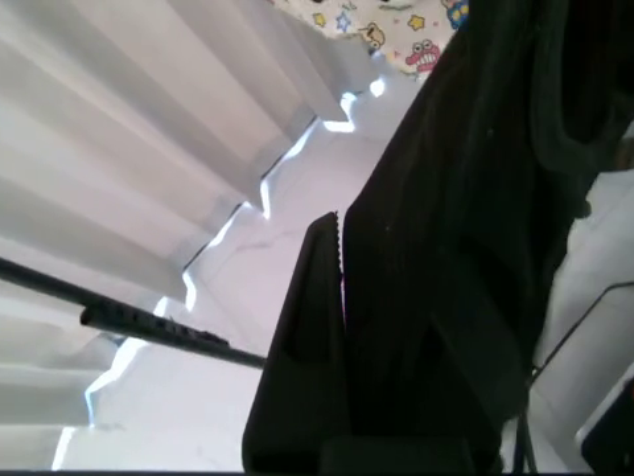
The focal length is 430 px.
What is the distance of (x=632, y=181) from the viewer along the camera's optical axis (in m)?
1.005

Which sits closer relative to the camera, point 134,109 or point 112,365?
point 134,109

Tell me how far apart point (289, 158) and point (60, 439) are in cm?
123.5

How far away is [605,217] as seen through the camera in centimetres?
101.2

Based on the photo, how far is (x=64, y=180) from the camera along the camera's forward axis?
3.498 ft

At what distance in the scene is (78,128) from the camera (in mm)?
1021

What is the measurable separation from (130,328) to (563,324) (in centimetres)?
89.4

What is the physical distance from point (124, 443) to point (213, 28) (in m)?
1.256

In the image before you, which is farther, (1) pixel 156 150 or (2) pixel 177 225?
(2) pixel 177 225

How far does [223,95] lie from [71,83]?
1.342 feet

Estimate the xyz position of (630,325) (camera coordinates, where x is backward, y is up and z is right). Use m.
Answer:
(-0.692, -0.142, 0.507)

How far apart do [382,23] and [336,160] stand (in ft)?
2.757

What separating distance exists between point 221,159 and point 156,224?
11.33 inches

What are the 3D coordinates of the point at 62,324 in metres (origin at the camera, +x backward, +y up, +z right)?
(-1.279, -0.265, -0.775)

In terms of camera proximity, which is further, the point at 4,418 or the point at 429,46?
the point at 4,418

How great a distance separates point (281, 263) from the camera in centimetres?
136.0

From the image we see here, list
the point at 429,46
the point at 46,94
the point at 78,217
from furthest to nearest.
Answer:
the point at 78,217
the point at 46,94
the point at 429,46

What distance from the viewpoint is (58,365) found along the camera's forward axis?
4.425 ft

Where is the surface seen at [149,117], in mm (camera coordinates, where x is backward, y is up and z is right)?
(-1110, 317, -437)

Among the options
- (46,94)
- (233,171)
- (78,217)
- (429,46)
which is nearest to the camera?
(429,46)

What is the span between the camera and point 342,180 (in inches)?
54.53

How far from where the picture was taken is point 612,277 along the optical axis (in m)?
0.959

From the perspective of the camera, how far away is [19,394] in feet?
4.147
